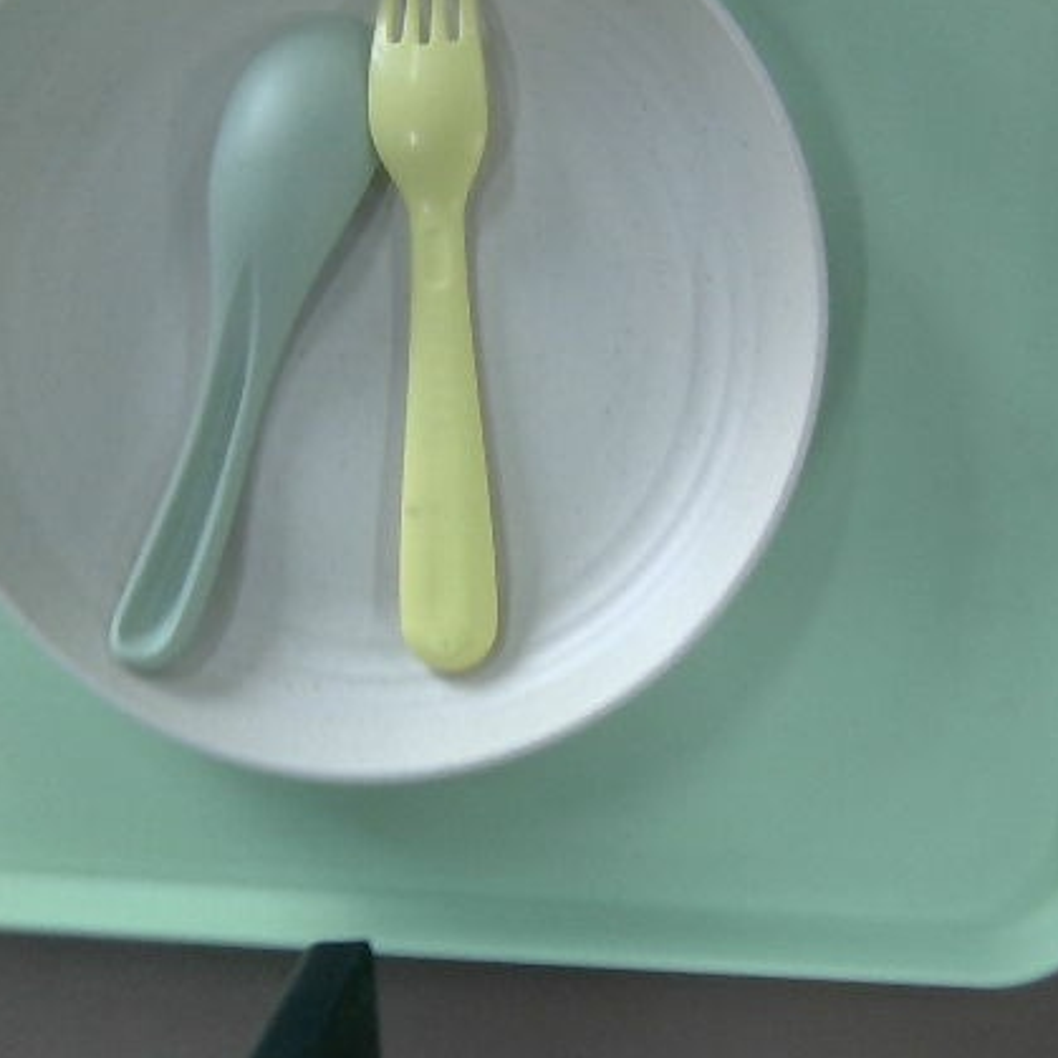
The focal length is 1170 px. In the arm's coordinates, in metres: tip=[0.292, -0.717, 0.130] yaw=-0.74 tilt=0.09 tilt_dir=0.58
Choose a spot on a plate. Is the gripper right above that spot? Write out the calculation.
Plate: pixel (652, 289)
Spot straight below the gripper: (675, 773)
Offset right in the image: about -0.004 m
Offset up in the image: about 0.114 m
Image right, in the arm's axes = (cos(yaw), sin(yaw)) = (cos(-0.74), sin(-0.74)) = (0.738, -0.674)
Image up, in the arm's axes = (-sin(yaw), cos(yaw)) = (0.674, 0.738)
Move = offset right * image right + offset up * image up = -0.004 * (0.738, -0.674) + 0.114 * (0.674, 0.738) = (0.074, 0.087) m
Goal = tip + move = (0.292, -0.717) + (0.074, 0.087) = (0.366, -0.630) m
Distance to move = sqrt(0.074^2 + 0.087^2) = 0.114 m
Lined up (within 0.02 m)? 0.114 >= 0.02, so no
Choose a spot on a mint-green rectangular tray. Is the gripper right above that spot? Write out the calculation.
Mint-green rectangular tray: pixel (882, 786)
Spot straight below the gripper: (675, 773)
Offset right in the image: about 0.050 m
Offset up in the image: about -0.004 m
Image right, in the arm's axes = (cos(yaw), sin(yaw)) = (cos(-0.74), sin(-0.74)) = (0.738, -0.674)
Image up, in the arm's axes = (-sin(yaw), cos(yaw)) = (0.674, 0.738)
Move = offset right * image right + offset up * image up = 0.050 * (0.738, -0.674) + (-0.004) * (0.674, 0.738) = (0.034, -0.037) m
Goal = tip + move = (0.292, -0.717) + (0.034, -0.037) = (0.326, -0.754) m
Distance to move = sqrt(0.034^2 + (-0.037)^2) = 0.050 m
Lined up (within 0.02 m)? 0.050 >= 0.02, so no
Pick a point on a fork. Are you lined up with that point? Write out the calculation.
Fork: pixel (427, 66)
Spot straight below the gripper: (675, 773)
Offset right in the image: about -0.052 m
Offset up in the image: about 0.161 m
Image right, in the arm's axes = (cos(yaw), sin(yaw)) = (cos(-0.74), sin(-0.74)) = (0.738, -0.674)
Image up, in the arm's axes = (-sin(yaw), cos(yaw)) = (0.674, 0.738)
Move = offset right * image right + offset up * image up = -0.052 * (0.738, -0.674) + 0.161 * (0.674, 0.738) = (0.070, 0.154) m
Goal = tip + move = (0.292, -0.717) + (0.070, 0.154) = (0.362, -0.563) m
Distance to move = sqrt(0.070^2 + 0.154^2) = 0.169 m
Lined up (within 0.02 m)? 0.169 >= 0.02, so no
